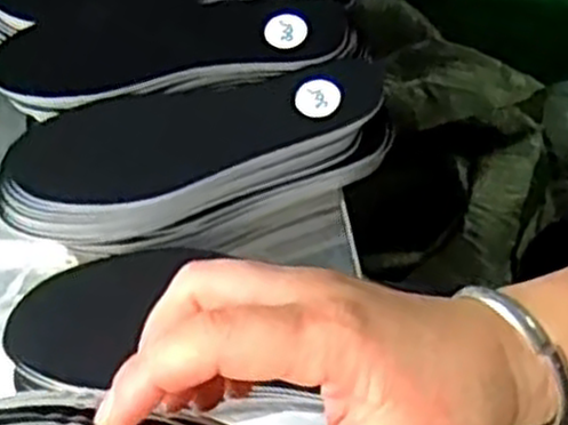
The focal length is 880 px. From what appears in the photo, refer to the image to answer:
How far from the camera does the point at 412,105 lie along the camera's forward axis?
111.4 centimetres

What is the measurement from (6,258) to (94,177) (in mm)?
77

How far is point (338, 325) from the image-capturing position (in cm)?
25.3

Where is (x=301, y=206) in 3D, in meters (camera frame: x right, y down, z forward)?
(0.012, -0.005, 0.585)

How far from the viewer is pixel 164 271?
0.54m

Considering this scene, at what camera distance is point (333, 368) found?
0.25 metres

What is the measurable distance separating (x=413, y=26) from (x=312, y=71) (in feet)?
2.67

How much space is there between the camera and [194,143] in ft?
2.02

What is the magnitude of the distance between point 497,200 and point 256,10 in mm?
572

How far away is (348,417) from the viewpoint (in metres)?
0.26

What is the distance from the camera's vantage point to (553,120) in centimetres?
138.8

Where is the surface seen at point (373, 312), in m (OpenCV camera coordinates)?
(0.026, 0.029, 0.262)

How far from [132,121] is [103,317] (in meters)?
0.14

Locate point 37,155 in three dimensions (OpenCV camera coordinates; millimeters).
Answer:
(-164, -39, 613)

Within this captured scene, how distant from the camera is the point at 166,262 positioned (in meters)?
0.54

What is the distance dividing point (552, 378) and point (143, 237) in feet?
1.10

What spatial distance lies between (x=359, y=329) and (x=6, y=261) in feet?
1.29

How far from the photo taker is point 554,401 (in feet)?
0.91
